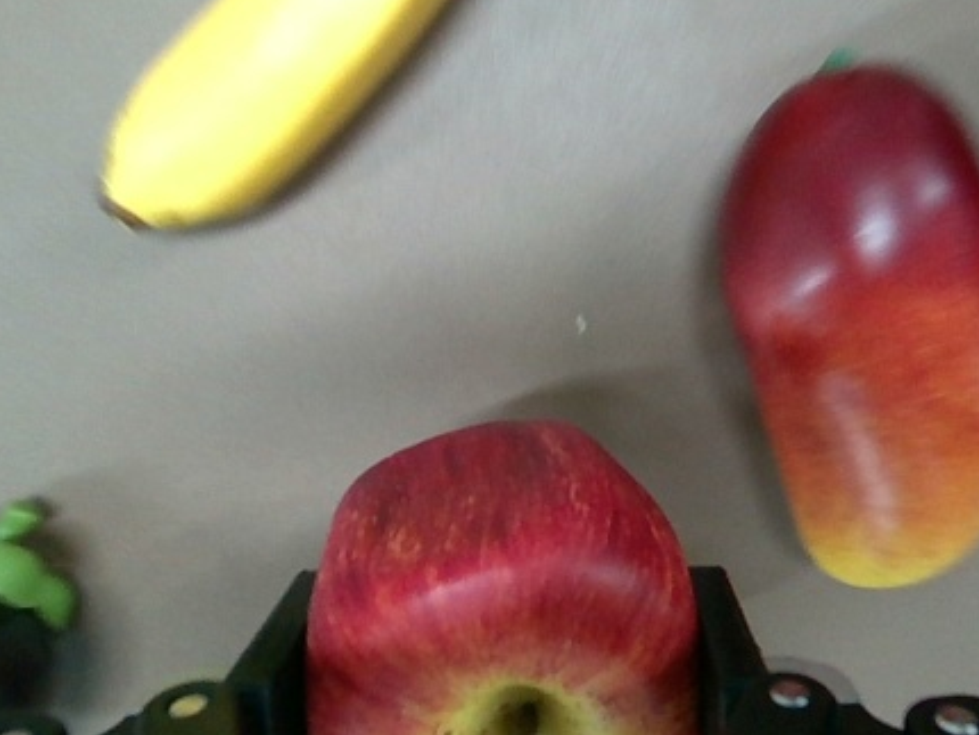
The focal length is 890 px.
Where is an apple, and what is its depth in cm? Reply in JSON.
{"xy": [504, 642], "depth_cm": 12.8}
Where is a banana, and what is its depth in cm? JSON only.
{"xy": [276, 62], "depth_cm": 18.5}
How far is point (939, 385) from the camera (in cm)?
18.2
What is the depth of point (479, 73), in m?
0.22
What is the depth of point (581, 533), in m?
0.13
